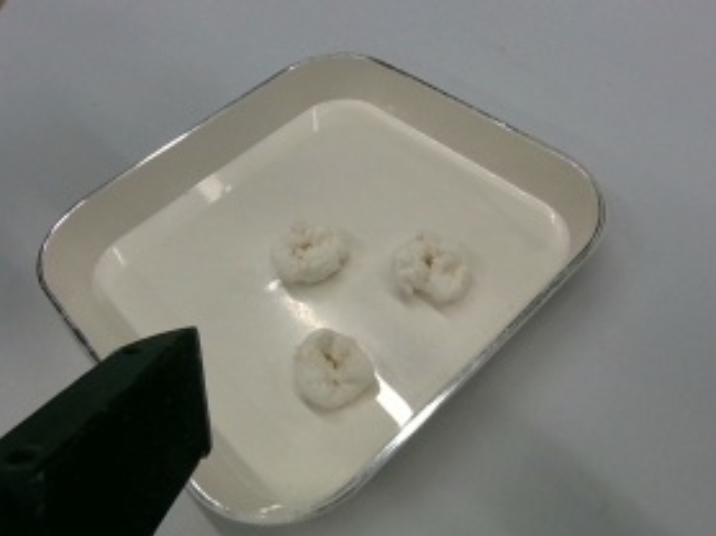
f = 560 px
What width must the gripper clear to close on the white puff at [332, 365]?
[1] 21 millimetres
[2] 38 millimetres
1
I need the actual distance from the white puff at [332, 365] to the tray at [347, 150], not the on-screen one.
[1] 58 millimetres
[2] 177 millimetres
[3] 102 millimetres
3
I need to know which of the tray and the white puff at [332, 365] is farther from the camera.
[1] the tray
[2] the white puff
1
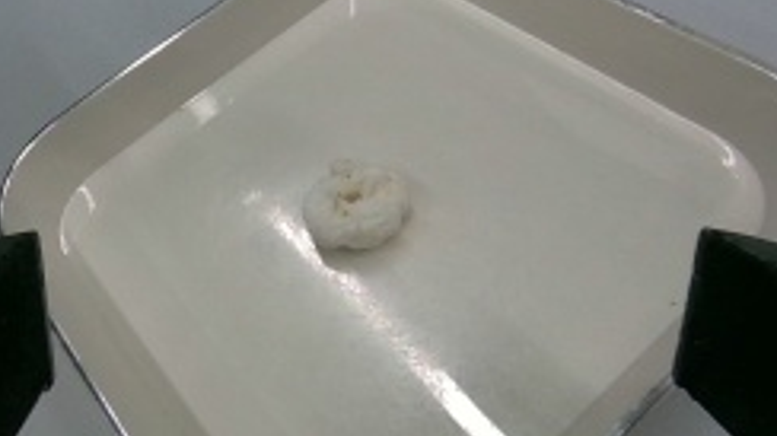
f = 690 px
I need the actual distance from the tray at [370, 399] to the white puff at [358, 202], not the on-screen one.
[1] 146 millimetres
[2] 80 millimetres
[3] 43 millimetres
[4] 24 millimetres
3
